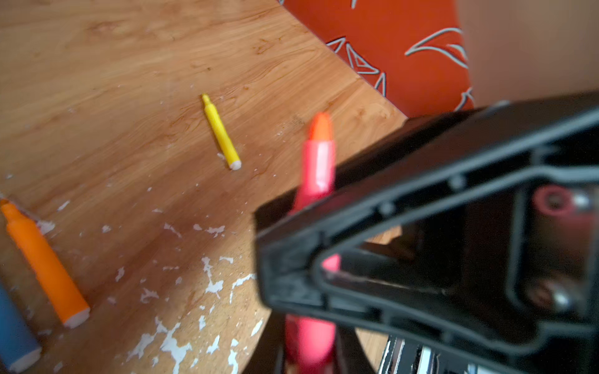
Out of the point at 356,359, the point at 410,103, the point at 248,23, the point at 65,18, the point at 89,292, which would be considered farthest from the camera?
the point at 410,103

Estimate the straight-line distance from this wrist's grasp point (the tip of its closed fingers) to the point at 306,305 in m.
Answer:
0.044

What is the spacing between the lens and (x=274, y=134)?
33.0cm

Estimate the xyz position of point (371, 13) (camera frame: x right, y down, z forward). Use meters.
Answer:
(0.153, -0.359, 0.485)

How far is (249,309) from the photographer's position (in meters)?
0.219

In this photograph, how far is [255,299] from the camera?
225 millimetres

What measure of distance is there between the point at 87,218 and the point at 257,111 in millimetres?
236

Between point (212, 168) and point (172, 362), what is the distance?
0.184 meters

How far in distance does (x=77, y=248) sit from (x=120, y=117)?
14.6cm

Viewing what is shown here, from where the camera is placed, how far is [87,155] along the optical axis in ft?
0.745

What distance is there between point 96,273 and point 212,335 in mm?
117

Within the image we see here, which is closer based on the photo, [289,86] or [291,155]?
[291,155]

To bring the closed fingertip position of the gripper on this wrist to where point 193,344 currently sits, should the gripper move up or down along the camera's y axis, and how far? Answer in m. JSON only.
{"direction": "down", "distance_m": 0.091}

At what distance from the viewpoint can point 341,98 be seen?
432mm

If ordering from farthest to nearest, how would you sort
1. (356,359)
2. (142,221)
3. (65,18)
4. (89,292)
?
(65,18)
(142,221)
(89,292)
(356,359)

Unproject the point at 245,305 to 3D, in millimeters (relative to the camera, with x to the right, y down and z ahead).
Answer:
(-62, 123, 220)

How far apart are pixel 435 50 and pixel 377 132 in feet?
0.745

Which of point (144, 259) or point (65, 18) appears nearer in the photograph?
point (144, 259)

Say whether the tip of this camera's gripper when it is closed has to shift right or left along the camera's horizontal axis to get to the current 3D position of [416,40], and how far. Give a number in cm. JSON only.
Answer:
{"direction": "right", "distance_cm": 24.9}

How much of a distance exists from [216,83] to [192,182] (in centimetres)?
16.5

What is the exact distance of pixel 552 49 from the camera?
0.220ft

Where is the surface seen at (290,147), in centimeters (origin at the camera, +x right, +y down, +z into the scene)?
(-2.2, -4.7, 33.1)

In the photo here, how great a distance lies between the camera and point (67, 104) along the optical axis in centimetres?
24.2

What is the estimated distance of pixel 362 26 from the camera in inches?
20.13

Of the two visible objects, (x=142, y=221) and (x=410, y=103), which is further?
(x=410, y=103)

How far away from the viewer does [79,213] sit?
0.204 meters

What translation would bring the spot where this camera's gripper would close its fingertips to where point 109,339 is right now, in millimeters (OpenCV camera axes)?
(-163, 74, 82)
